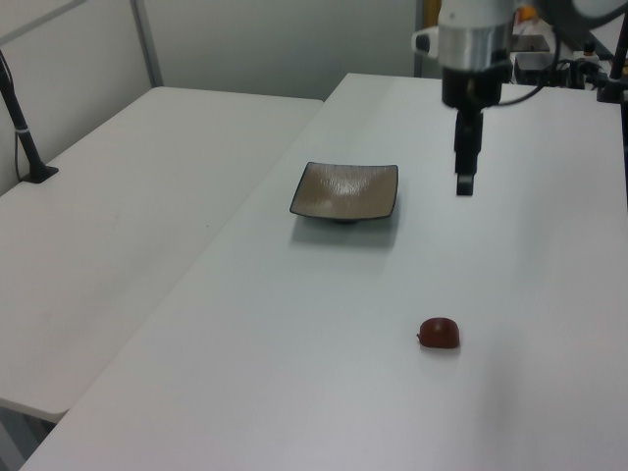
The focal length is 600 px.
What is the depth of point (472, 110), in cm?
75.2
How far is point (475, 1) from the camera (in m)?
0.68
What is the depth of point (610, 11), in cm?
60.9
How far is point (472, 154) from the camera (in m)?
0.75
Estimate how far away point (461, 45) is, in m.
0.71
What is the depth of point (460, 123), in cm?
76.4
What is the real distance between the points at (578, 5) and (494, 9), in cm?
10.6
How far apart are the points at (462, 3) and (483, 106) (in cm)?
13.0
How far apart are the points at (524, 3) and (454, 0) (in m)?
0.09
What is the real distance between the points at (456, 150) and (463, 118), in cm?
4.5
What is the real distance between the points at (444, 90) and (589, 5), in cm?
20.5
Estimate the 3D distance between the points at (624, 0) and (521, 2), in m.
0.12
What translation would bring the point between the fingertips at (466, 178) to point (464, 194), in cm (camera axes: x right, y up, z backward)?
-1.3, -2.6, 4.0
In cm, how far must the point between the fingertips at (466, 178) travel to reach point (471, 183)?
5.3
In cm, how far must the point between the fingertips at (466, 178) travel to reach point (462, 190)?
5.7
